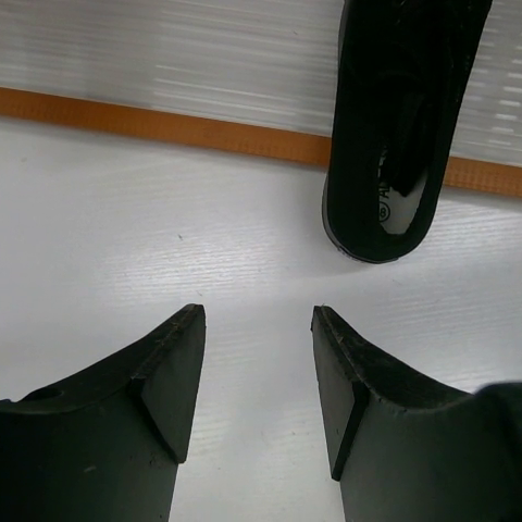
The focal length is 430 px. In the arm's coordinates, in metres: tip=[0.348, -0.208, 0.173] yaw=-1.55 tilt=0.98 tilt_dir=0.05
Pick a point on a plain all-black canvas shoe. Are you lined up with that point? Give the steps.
Plain all-black canvas shoe: pixel (407, 53)
Spot straight below the gripper: (275, 308)
Gap right in the picture ≈ 0.072 m
Gap up in the picture ≈ 0.131 m
Picture right, in the arm's axes = (cos(yaw), sin(yaw)) = (cos(-1.55), sin(-1.55)) = (0.021, -1.000)
Picture up, in the arm's axes = (-sin(yaw), cos(yaw)) = (1.000, 0.021)
Move = gap right × picture right + gap up × picture up = 0.072 × (0.021, -1.000) + 0.131 × (1.000, 0.021) = (0.133, -0.069) m
Target = tip + move = (0.348, -0.208) + (0.133, -0.069) = (0.481, -0.277) m
Length of the move = √(0.133² + (-0.069)²) = 0.150 m
Lined up (within 0.02 m)? 0.150 ≥ 0.02, so no
